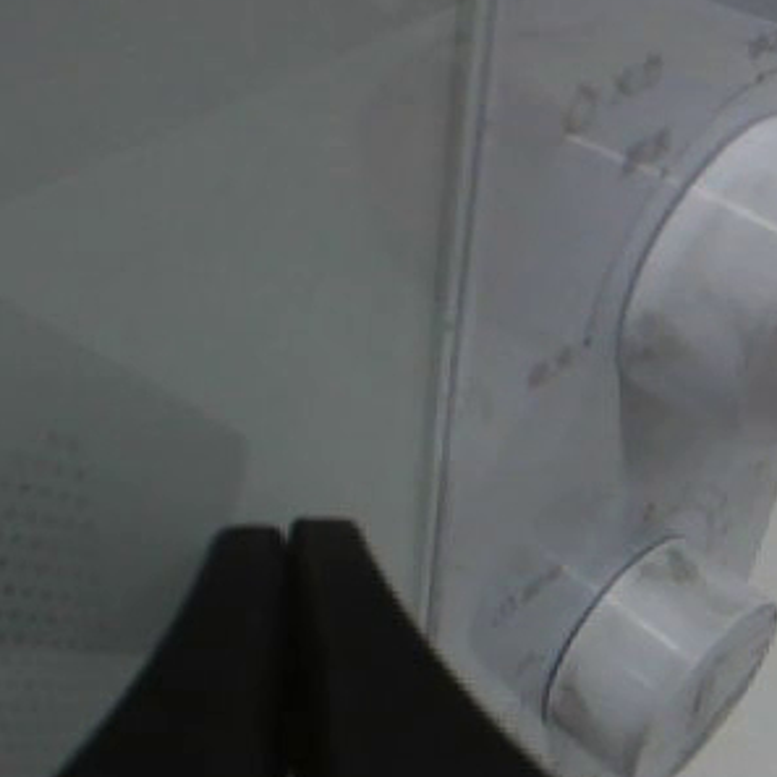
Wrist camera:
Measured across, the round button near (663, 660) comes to 3cm.
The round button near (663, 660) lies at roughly 19cm from the camera.
